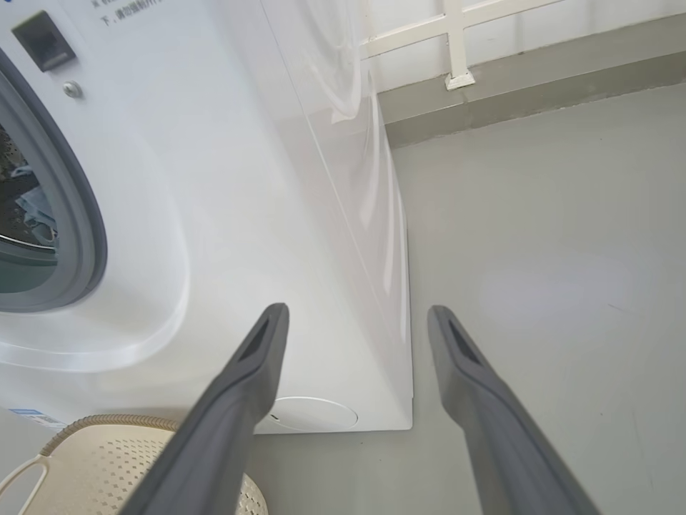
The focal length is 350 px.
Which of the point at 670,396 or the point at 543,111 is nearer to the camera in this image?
the point at 670,396

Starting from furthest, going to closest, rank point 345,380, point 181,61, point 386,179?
point 386,179 > point 345,380 > point 181,61

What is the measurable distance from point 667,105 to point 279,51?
915mm

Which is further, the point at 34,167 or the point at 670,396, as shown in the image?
the point at 670,396

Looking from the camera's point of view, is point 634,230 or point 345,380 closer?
point 345,380

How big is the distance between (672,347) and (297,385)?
42.3 cm

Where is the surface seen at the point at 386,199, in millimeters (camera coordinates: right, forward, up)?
(61, 482, 78)

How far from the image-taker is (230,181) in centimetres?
18.6

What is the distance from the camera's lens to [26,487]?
0.392m

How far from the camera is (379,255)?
36.5 cm

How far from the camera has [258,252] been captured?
0.220 meters

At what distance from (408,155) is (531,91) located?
12.70 inches

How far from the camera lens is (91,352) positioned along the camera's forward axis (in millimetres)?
368

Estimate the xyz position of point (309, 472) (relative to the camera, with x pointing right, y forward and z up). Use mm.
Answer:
(-40, 429, -263)

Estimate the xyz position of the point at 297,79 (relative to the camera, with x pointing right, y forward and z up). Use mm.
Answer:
(-26, 203, 102)

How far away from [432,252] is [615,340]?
0.961ft

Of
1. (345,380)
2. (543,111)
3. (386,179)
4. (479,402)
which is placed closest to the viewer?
(479,402)

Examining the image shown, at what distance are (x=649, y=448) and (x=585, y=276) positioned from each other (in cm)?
23.1

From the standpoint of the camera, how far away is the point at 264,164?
177 mm

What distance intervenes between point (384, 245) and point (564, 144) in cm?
57.9

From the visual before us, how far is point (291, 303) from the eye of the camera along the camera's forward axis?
0.833 ft

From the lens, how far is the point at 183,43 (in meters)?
0.142

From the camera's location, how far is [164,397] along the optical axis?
395 mm
